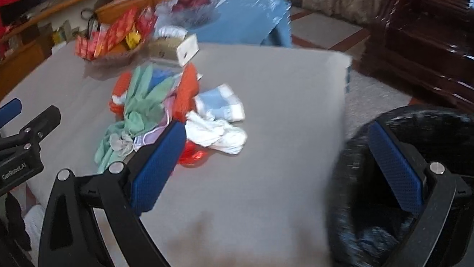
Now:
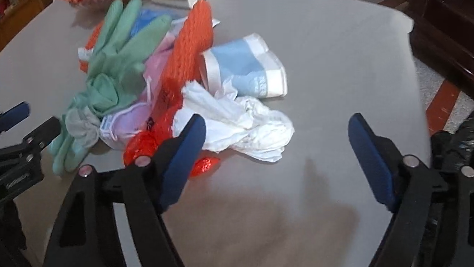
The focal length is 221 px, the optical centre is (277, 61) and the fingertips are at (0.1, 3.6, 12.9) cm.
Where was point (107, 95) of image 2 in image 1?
[138, 123]
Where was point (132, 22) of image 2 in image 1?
[150, 80]
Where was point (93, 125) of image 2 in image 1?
[129, 142]
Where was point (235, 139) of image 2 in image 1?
[214, 140]
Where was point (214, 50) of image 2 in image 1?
[200, 95]
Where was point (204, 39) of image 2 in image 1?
[193, 88]
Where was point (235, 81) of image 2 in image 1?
[213, 112]
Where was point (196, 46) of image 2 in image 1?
[190, 93]
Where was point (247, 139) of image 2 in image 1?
[220, 140]
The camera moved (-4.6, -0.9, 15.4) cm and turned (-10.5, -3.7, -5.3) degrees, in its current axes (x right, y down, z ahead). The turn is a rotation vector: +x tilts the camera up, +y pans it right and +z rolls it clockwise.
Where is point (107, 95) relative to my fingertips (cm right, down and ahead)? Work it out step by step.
In image 1: (138, 123)
Lens distortion: large, but it mostly cancels out here
Without the rotation = (138, 123) rotated by (10.5, 3.7, 5.3) degrees = (158, 68)
Shift in x = 158 - 107 = 51 px
Pixels from centre = 158 - 277 = -119 px
Depth = (focal length * move right - pixels from centre * move ahead) / shift = (221 * (-4.6) - (-119) * 15.4) / 51 = (-1016.6 - (-1832.6)) / 51 = 816 / 51 = 16.0 cm
Right of the camera: about -16.0 cm
Down from the camera: about 3.1 cm
From the fingertips = (right, down, depth) - fingertips = (-16.0, 3.1, 16.0) - (0.1, 3.6, 12.9) = (-16.1, -0.5, 3.1) cm
Would closing now pinch that exact spot? no
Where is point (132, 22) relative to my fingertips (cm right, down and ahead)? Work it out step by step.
In image 1: (150, 80)
Lens distortion: large, but it mostly cancels out here
Without the rotation = (150, 80) rotated by (10.5, 3.7, 5.3) degrees = (168, 29)
Shift in x = 168 - 132 = 36 px
Pixels from centre = 168 - 277 = -109 px
Depth = (focal length * move right - pixels from centre * move ahead) / shift = (221 * (-4.6) - (-109) * 15.4) / 36 = (-1016.6 - (-1678.6)) / 36 = 662 / 36 = 18.4 cm
Right of the camera: about -14.5 cm
Down from the camera: about -3.8 cm
From the fingertips = (right, down, depth) - fingertips = (-14.5, -3.8, 18.4) - (0.1, 3.6, 12.9) = (-14.6, -7.4, 5.5) cm
Would closing now pinch that exact spot? no
